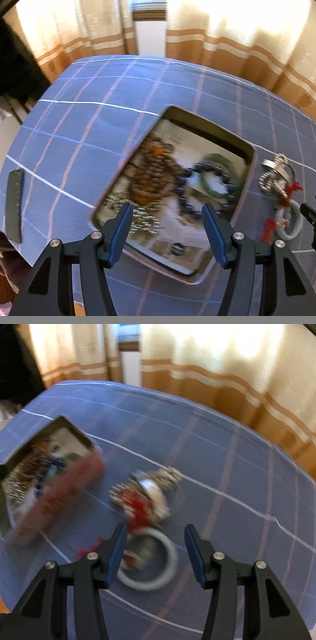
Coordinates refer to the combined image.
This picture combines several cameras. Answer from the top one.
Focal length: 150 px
- the surface at <42, 126> rearward offset from the surface at <147, 252> (inches): 4.1
- the surface at <66, 192> or the surface at <221, 285> farther away: surface at <66, 192>
- the open jewelry box at <249, 155> → the surface at <66, 192> length (inches): 11.6
- lens-to-open jewelry box at <249, 155> distance (inches): 7.6
- depth to the surface at <61, 82> (inches): 13.3
- depth of the surface at <108, 181> (inches): 8.5
- true distance the surface at <61, 82> to the surface at <147, 252> (inches): 18.8
